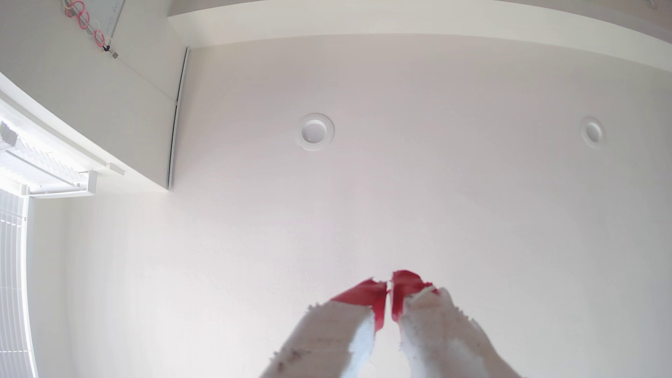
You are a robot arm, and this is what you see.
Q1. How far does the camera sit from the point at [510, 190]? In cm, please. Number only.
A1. 71.2

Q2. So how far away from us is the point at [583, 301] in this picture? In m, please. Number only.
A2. 0.662

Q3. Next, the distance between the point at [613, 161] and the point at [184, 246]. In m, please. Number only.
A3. 0.842

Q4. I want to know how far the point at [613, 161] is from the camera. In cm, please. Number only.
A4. 71.1

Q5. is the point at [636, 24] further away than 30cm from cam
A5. yep

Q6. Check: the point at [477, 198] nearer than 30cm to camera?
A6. nope

